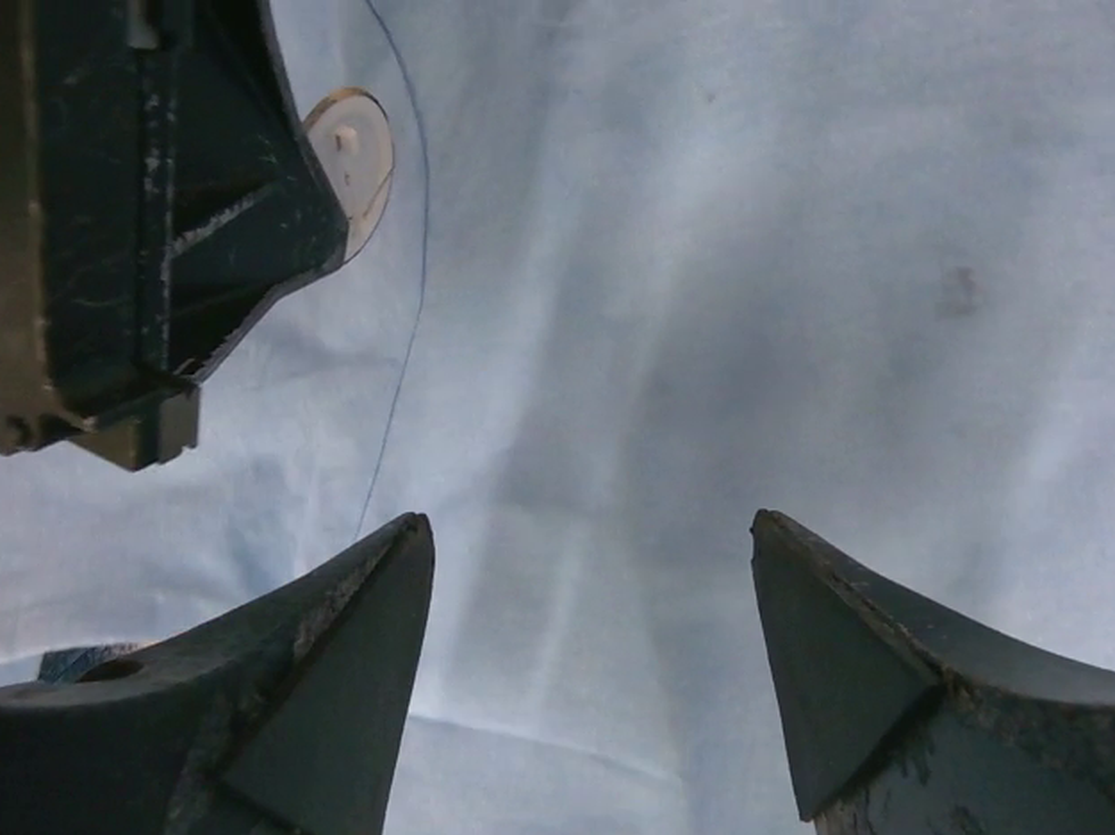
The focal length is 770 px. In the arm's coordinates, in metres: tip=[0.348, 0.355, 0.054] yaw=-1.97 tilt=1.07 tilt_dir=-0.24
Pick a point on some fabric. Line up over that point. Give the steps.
Fabric: pixel (768, 272)
Going straight down, the gripper lands at: (640, 540)
Gap right in the image ≈ 0.033 m
Gap up in the image ≈ 0.066 m
Image right, in the arm's axes = (cos(yaw), sin(yaw)) = (cos(-1.97), sin(-1.97)) = (-0.389, -0.921)
Image up, in the arm's axes = (-sin(yaw), cos(yaw)) = (0.921, -0.389)
Move = gap right * image right + gap up * image up = 0.033 * (-0.389, -0.921) + 0.066 * (0.921, -0.389) = (0.048, -0.056) m
New position = tip + move = (0.348, 0.355) + (0.048, -0.056) = (0.396, 0.299) m
Length of the move = sqrt(0.048^2 + (-0.056)^2) = 0.074 m
Lined up already (within 0.02 m)? 0.074 >= 0.02, so no
